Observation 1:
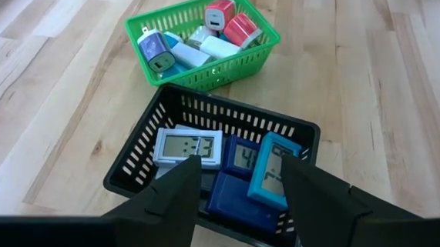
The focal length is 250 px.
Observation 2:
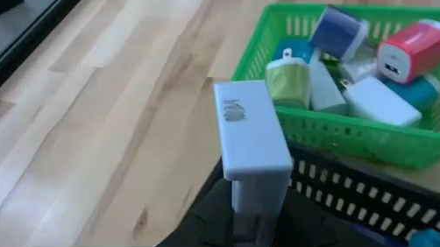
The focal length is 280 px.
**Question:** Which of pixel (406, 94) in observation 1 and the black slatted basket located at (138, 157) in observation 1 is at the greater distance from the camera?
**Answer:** pixel (406, 94) in observation 1

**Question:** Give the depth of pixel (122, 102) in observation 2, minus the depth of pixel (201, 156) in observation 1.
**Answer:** 7.1 centimetres

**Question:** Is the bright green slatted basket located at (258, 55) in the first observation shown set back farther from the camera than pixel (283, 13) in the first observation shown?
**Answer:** no

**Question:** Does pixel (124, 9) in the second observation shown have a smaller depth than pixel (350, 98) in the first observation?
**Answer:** no

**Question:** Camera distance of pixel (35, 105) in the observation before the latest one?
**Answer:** 29.8 centimetres

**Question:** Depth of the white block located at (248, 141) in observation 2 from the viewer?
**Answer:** 6.9 centimetres

